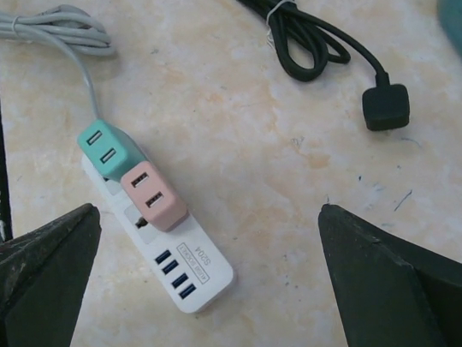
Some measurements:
### Does the right side of the frame lie nearer to the teal plug near column 113, row 152 than the left side does?
(A) no
(B) yes
(A) no

### Which edge should a side-to-side scan start from, right or left, if the teal plug near column 113, row 152 is meant to come ahead of the black plug near column 385, row 98?
(A) left
(B) right
(A) left

### Which would a vertical shutter slit moving right-to-left across the frame expose first, the white power strip or the black plug near column 385, row 98?
(A) the black plug
(B) the white power strip
(A) the black plug

### Scanning this photo from bottom to top, which of the black plug near column 385, row 98 or the white power strip do you reach last?
(A) the black plug
(B) the white power strip
(A) the black plug

